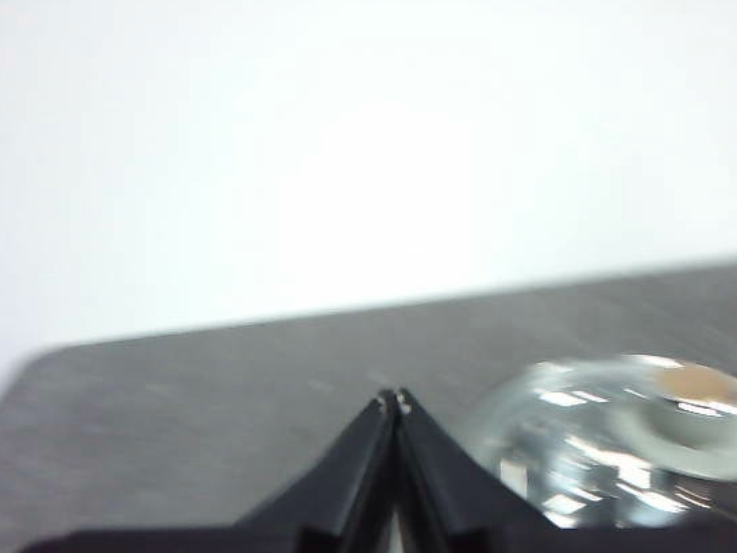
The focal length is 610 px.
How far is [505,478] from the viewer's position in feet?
1.23

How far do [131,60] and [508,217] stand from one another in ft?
1.62

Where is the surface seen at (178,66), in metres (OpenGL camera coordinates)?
(-0.211, 0.234, -0.700)

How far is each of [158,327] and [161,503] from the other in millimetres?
354

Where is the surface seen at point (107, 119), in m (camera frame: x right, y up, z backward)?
(-0.297, 0.179, -0.718)

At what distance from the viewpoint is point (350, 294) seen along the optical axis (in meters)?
0.84

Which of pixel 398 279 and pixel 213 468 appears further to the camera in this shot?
pixel 398 279

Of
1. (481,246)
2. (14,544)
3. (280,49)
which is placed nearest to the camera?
(14,544)

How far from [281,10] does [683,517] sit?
614 mm

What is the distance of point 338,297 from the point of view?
2.772ft

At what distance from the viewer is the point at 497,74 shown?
2.430 ft

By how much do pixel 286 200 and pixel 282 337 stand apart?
0.578 feet

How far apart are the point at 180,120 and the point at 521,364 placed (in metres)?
0.48

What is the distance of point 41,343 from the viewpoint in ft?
2.70

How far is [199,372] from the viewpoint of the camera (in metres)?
0.72

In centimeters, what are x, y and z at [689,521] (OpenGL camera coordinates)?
(18.5, -14.2, -34.7)

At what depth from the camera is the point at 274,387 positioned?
670 millimetres

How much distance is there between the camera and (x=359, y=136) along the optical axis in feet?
2.49

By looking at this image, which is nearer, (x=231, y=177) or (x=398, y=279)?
(x=231, y=177)

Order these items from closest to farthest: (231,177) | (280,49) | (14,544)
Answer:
(14,544) → (280,49) → (231,177)

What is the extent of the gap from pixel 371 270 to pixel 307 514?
0.76 meters

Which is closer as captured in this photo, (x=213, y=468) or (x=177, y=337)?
(x=213, y=468)

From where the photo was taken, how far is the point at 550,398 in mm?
404
